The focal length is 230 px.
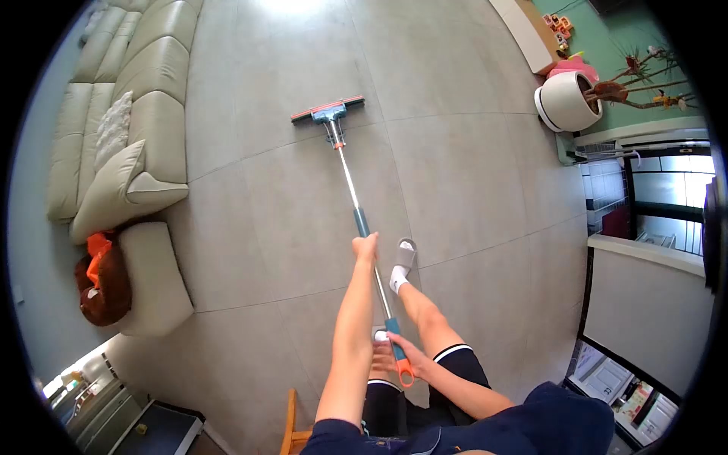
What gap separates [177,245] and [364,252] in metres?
1.295

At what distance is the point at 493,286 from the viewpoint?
129.1cm

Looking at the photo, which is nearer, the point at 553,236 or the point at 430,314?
the point at 430,314

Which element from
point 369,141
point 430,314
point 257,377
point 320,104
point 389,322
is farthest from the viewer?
point 257,377

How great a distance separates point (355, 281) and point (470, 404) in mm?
387

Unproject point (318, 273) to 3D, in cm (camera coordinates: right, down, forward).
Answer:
(-24.8, 19.9, 121.7)

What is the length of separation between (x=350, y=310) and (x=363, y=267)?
0.140 metres

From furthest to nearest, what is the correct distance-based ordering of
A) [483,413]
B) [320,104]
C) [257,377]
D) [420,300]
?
[257,377] → [320,104] → [420,300] → [483,413]

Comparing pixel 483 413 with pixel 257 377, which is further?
pixel 257 377

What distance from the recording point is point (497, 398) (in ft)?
1.117

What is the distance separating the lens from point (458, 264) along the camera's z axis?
1253mm

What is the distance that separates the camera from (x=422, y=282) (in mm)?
1252

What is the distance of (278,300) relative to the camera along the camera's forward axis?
1.201 m

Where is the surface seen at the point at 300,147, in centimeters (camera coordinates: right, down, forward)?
(-32.6, -45.0, 110.3)

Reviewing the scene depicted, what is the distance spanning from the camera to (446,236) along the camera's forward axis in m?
1.204

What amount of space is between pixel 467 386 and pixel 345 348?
298mm

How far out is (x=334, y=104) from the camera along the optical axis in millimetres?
1031

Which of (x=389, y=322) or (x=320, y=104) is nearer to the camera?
(x=389, y=322)

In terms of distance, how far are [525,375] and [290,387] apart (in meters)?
1.907

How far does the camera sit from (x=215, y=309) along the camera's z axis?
115.5 cm

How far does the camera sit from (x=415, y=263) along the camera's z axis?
1.196m

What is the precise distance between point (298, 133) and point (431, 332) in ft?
3.534

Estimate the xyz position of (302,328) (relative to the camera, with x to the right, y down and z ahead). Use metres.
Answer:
(-0.359, 0.541, 1.245)
